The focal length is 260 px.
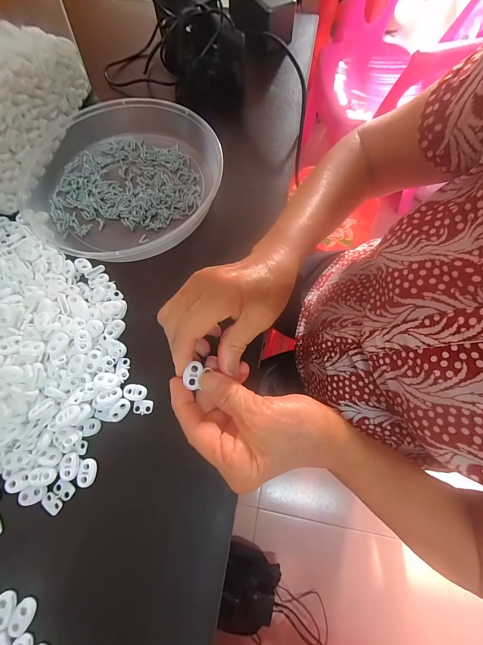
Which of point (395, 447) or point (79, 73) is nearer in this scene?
point (395, 447)

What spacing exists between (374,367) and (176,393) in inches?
7.87

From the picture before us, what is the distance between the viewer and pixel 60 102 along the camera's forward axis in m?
0.349

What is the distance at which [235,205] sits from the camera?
12.80 inches

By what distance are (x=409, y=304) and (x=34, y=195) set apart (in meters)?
0.452

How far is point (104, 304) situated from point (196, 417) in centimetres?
16.9

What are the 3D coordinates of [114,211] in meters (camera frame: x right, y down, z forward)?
(-0.159, -0.138, 0.323)

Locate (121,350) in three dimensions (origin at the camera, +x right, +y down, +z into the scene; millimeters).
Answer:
(-123, 29, 266)

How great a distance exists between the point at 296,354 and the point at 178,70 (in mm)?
464

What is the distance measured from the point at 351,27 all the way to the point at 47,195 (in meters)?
1.240

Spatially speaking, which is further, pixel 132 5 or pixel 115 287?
pixel 132 5

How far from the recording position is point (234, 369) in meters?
0.207

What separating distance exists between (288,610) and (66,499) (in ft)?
3.056

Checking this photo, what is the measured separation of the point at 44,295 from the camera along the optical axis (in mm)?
266

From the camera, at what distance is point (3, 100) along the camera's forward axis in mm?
275

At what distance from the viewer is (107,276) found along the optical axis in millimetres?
293

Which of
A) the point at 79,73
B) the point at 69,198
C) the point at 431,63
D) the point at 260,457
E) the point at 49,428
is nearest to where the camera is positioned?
the point at 260,457

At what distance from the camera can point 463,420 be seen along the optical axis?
0.186 m

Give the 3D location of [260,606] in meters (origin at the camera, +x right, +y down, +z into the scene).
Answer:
(0.053, 0.819, 0.744)

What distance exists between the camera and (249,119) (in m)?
0.372

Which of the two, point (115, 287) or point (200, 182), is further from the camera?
point (200, 182)

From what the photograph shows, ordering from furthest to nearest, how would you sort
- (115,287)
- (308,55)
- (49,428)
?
1. (308,55)
2. (115,287)
3. (49,428)

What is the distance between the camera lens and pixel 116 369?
261mm
